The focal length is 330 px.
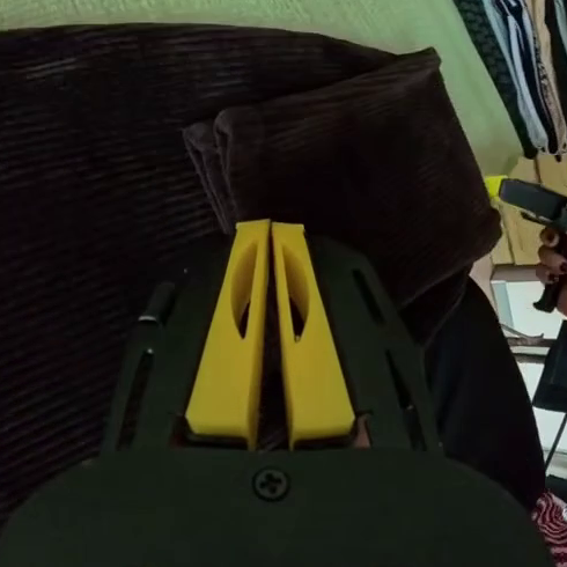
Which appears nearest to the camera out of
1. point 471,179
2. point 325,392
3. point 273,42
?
point 325,392

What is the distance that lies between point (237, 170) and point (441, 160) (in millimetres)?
187

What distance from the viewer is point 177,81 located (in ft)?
0.492

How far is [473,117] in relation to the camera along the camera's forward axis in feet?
1.351

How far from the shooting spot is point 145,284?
153 millimetres

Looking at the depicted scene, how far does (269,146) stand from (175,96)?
0.198 feet

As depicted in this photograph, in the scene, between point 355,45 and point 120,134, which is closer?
point 120,134

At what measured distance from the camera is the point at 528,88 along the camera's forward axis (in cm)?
45.1

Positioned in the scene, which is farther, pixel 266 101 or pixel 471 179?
pixel 471 179

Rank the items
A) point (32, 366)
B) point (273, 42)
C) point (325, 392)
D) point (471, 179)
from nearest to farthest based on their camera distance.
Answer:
point (325, 392) → point (32, 366) → point (273, 42) → point (471, 179)

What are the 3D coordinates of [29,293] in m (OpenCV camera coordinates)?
(-0.115, 0.008, 0.121)

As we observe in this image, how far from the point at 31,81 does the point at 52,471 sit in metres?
0.190

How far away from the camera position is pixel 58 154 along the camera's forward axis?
124 mm

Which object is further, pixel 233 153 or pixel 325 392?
pixel 233 153

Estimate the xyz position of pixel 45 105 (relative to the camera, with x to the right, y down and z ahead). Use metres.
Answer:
(-0.115, -0.082, 0.115)

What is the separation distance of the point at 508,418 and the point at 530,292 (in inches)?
62.48

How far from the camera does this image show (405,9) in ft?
1.088

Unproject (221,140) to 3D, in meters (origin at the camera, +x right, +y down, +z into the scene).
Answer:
(-0.033, -0.075, 0.160)

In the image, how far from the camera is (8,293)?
0.378 feet

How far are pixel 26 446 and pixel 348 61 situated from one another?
0.317m

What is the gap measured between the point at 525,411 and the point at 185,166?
40.0cm

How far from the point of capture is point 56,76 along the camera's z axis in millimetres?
114

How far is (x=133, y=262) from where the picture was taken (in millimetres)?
150
